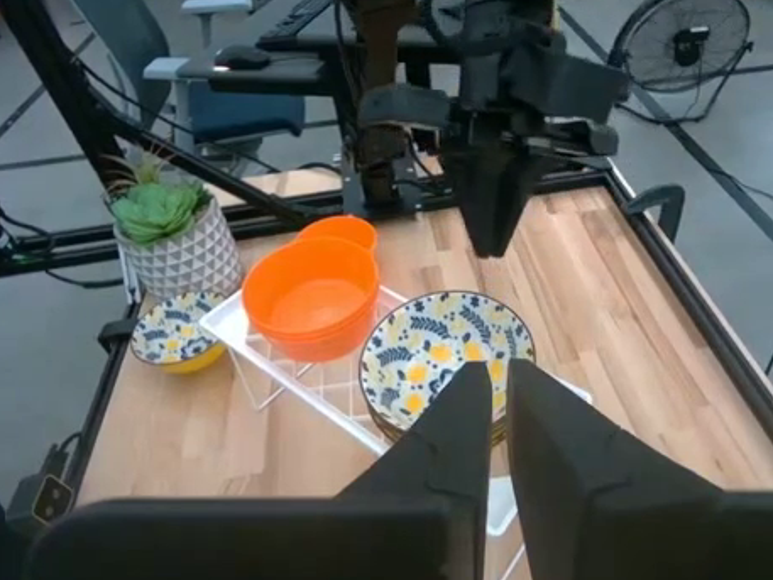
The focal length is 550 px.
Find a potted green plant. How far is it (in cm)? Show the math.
Pixel: (171, 229)
Opposite edges: (140, 161), (198, 289)
Apparent span = sqrt((198 - 140)^2 + (289 - 161)^2) = 141 px
True span ≈ 17.8 cm
Depth = focal length * true span / apparent span = 550 * 17.8 / 141 = 69.4 cm
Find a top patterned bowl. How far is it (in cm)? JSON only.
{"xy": [449, 328], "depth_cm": 43.2}
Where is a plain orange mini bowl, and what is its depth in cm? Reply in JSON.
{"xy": [310, 286], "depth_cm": 52.8}
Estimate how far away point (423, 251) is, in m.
0.81
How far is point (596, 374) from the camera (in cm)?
63.7
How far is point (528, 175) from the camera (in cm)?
36.5
